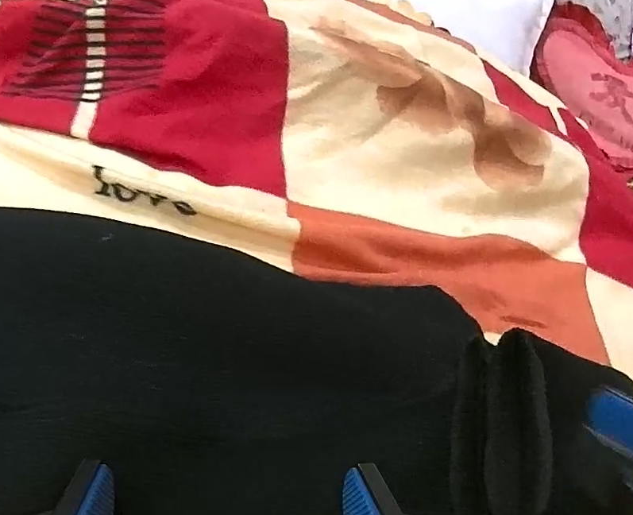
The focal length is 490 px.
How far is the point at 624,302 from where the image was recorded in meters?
0.360

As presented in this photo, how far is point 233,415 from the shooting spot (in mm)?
150

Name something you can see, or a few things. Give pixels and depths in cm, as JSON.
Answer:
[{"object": "cloth", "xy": [511, 441], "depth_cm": 17.5}, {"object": "red heart cushion", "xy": [606, 98], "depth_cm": 81.7}, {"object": "black pants", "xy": [106, 377], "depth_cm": 13.9}]

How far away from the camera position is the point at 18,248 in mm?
153

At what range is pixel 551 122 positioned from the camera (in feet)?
1.742

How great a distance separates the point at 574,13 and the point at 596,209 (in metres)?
0.760

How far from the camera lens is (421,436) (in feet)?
0.568

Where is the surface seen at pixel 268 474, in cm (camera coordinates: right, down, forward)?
(-1.4, 6.8, 14.3)

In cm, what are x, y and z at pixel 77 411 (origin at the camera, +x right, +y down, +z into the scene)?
(-7.1, 4.5, 12.9)

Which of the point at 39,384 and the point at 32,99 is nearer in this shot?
the point at 39,384

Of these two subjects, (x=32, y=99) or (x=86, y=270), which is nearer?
(x=86, y=270)

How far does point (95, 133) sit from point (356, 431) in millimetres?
215

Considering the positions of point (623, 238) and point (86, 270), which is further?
point (623, 238)

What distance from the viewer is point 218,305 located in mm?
171

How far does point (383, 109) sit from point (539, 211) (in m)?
0.142

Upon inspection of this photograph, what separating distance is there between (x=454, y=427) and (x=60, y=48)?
316 millimetres

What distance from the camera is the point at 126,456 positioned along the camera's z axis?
0.417 ft

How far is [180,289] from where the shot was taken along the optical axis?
16.9 cm
